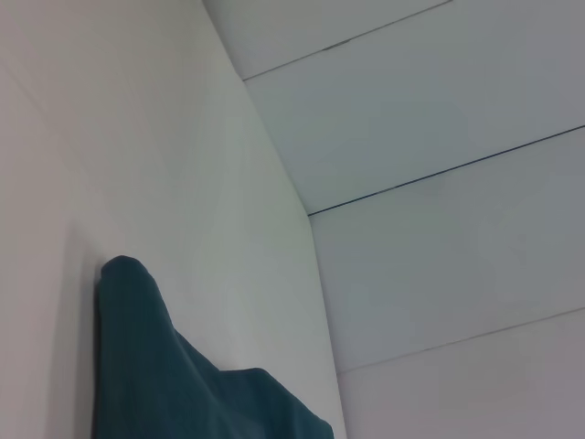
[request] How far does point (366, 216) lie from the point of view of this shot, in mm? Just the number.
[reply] 1148
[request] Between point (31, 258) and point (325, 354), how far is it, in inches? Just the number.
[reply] 28.2
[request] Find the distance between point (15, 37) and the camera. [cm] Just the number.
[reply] 32.2
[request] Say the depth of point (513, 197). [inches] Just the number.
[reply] 41.1
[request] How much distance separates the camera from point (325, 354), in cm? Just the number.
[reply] 93.6
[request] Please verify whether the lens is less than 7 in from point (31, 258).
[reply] Nope
